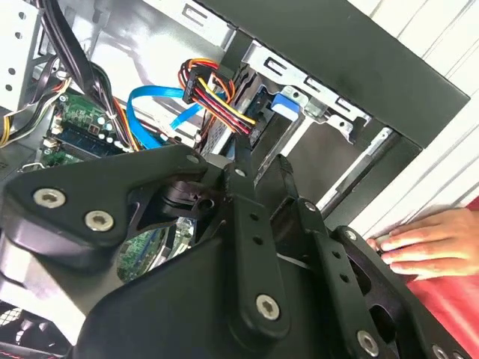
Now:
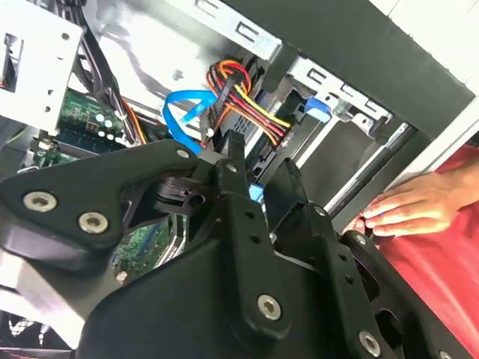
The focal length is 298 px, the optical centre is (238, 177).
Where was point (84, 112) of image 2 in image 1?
[88, 115]
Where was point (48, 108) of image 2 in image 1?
[9, 87]
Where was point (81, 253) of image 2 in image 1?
on the gripper
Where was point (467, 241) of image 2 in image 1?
out of view
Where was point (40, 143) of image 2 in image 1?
[45, 141]
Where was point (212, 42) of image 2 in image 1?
[212, 53]
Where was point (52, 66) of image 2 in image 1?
[11, 44]
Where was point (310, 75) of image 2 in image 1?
[267, 64]
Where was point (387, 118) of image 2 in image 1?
[365, 120]
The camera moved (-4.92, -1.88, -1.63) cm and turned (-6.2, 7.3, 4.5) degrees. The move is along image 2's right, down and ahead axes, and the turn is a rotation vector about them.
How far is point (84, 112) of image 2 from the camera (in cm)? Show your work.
Same point in image 1: (88, 115)
Lens distortion: small
Corrected for the turn = (88, 115) rotated by (6.2, -7.3, -4.5) degrees = (25, 89)
Parallax in x = 25 − 84 = -59 px
Pixels from centre = 25 − 238 = -213 px
Depth = (focal length × move right − pixels from centre × move ahead) ÷ parallax = (298 × (-4.92) − (-213) × (-1.63)) ÷ (-59) = (-1466.16 − 347.19) ÷ (-59) = -1813.35 ÷ (-59) = 30.7 cm
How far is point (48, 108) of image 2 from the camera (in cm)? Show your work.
Same point in image 1: (9, 87)
Lens distortion: small
Corrected for the turn = (9, 87) rotated by (6.2, -7.3, -4.5) degrees = (-79, 60)
Parallax in x = -79 − 48 = -127 px
Pixels from centre = -79 − 238 = -317 px
Depth = (focal length × move right − pixels from centre × move ahead) ÷ parallax = (298 × (-4.92) − (-317) × (-1.63)) ÷ (-127) = (-1466.16 − 516.71) ÷ (-127) = -1982.87 ÷ (-127) = 15.6 cm
